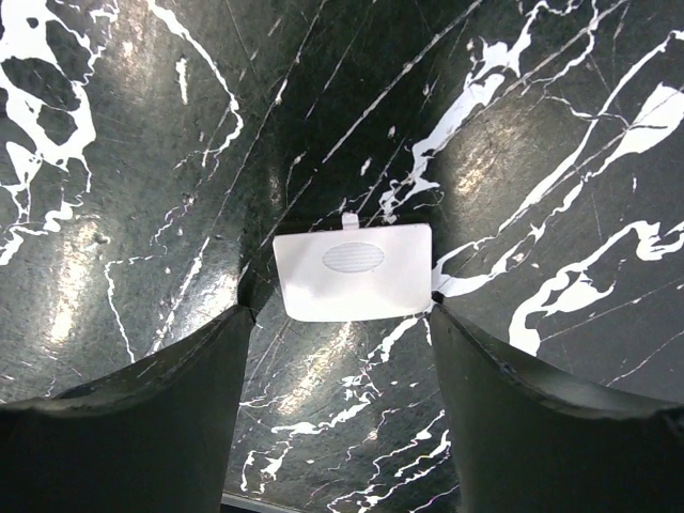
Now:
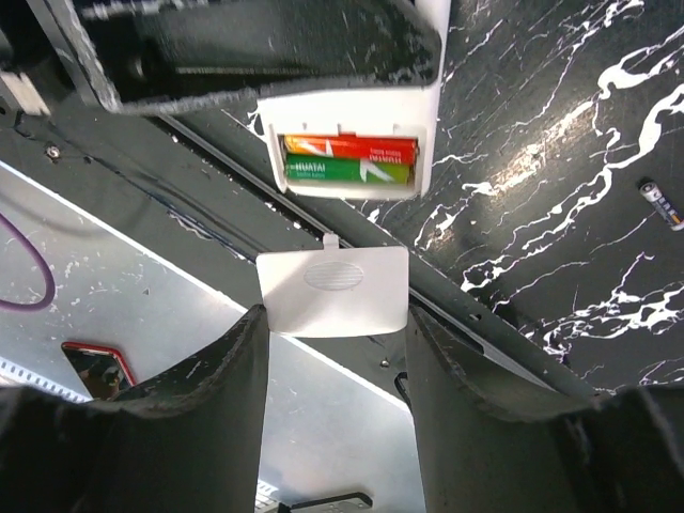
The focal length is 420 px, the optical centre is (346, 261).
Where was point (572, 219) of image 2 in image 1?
[450, 441]
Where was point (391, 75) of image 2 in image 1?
moved
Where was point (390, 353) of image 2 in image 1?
out of view
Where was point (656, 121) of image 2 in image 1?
[527, 327]
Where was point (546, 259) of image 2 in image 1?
[434, 481]
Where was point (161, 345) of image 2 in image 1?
out of view
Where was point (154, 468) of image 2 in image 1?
on the gripper
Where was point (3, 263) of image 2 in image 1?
out of view
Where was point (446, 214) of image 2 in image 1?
[266, 458]
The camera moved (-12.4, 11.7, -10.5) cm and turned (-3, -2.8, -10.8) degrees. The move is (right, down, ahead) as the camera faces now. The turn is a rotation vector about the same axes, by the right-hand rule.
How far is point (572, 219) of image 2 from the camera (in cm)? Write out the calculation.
Match in image 1: (450, 441)
Lens distortion: small
Corrected for the turn = (450, 441) rotated by (3, 2.8, 10.8) degrees = (436, 435)
Parallax in y = 435 - 219 = 216 px
Pixels from centre = 435 - 261 = 174 px
Depth = (focal length * move down - pixels from centre * move ahead) / parallax = (420 * 11.7 - 174 * (-10.5)) / 216 = (4914 - (-1827)) / 216 = 6741 / 216 = 31.2 cm
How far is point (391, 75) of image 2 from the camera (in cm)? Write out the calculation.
Match in image 1: it moved, so can't triangulate
Depth ≈ 10.4 cm
